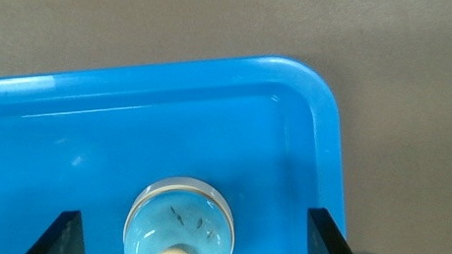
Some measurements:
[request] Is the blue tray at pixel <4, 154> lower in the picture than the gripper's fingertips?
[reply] no
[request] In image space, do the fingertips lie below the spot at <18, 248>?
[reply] no
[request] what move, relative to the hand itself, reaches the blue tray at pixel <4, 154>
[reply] left 0.116 m, then up 0.007 m, then forward 0.063 m
